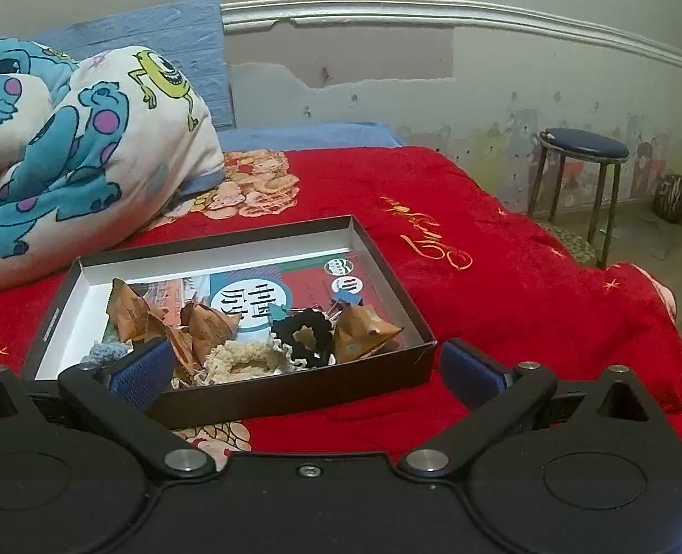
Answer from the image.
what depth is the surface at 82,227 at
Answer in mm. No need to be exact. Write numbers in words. four hundred twenty-four millimetres
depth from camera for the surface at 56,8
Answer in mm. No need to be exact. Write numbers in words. eight hundred twelve millimetres
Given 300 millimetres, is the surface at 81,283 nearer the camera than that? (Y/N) N
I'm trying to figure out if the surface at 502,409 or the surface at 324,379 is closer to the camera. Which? the surface at 502,409
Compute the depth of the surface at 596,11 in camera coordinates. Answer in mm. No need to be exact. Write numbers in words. one thousand one hundred thirty-seven millimetres
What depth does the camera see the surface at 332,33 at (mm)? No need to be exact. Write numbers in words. one thousand sixty-one millimetres
